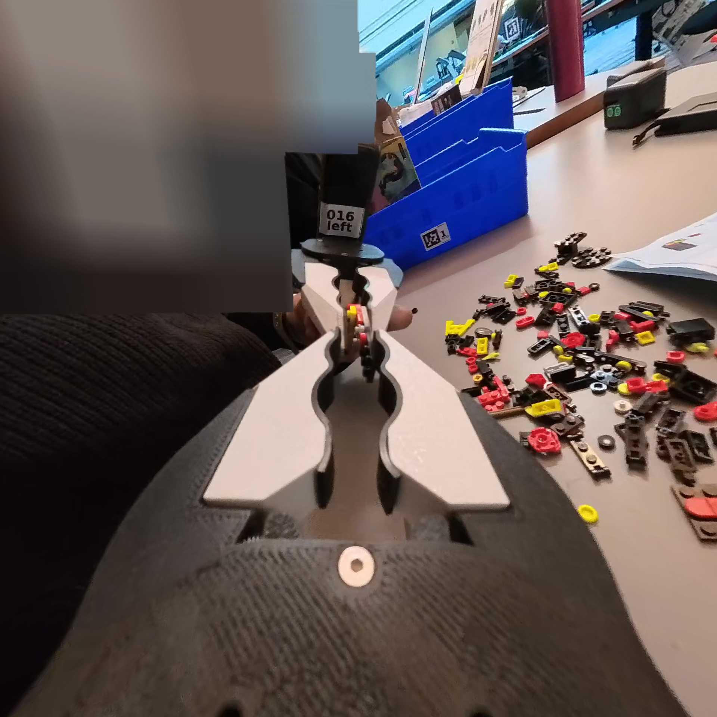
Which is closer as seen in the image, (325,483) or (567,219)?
(325,483)

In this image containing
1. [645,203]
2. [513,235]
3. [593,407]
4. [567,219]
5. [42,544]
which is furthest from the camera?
[513,235]

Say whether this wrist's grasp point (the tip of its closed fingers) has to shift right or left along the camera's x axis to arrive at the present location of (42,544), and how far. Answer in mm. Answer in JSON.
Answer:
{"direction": "left", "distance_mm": 152}

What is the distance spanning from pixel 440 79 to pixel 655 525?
660.2cm

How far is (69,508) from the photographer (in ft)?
0.513

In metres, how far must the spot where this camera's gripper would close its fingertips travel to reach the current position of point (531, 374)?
0.154

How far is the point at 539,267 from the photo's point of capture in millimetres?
325

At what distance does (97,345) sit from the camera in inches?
7.19

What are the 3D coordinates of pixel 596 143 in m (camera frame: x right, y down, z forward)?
(0.404, -0.364, 0.509)

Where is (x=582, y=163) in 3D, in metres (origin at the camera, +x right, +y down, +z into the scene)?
(0.358, -0.311, 0.480)

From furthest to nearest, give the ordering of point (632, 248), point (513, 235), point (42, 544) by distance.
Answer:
point (513, 235) > point (632, 248) > point (42, 544)

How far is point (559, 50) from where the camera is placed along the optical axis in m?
0.686

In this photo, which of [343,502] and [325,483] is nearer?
[325,483]

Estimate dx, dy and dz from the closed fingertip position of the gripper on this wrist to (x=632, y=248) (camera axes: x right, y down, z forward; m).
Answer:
(0.260, -0.090, 0.133)

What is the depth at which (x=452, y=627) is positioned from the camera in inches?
1.71

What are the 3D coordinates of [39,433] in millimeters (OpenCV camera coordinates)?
(-162, 38, 152)

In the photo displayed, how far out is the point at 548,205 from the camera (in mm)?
430

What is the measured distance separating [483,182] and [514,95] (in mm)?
1000

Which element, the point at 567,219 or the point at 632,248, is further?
the point at 567,219

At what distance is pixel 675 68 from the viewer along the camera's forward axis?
7.494ft

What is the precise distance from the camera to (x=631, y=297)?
24.4 cm

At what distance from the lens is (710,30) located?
184.2cm

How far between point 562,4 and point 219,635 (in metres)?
1.090

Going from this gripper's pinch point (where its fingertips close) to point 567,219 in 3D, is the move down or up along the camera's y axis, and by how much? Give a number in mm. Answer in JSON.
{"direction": "up", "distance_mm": 161}

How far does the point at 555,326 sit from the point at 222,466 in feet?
0.925

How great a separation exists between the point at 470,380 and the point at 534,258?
7.71 inches
